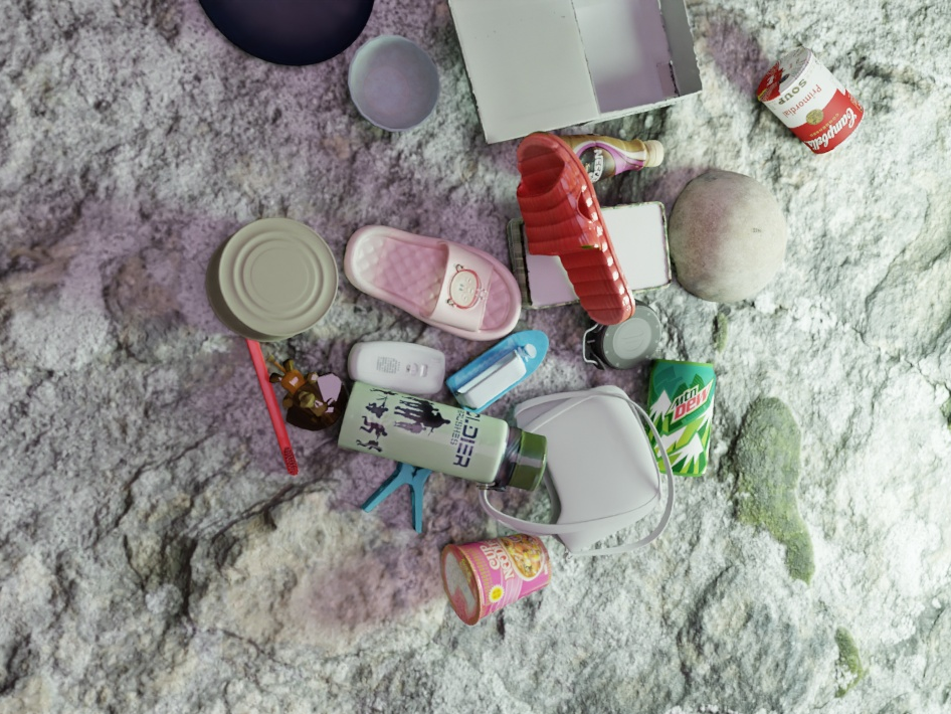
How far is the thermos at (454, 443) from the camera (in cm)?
103.9
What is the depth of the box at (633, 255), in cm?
114.7
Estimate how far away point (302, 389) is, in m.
0.985
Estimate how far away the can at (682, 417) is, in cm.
118.6
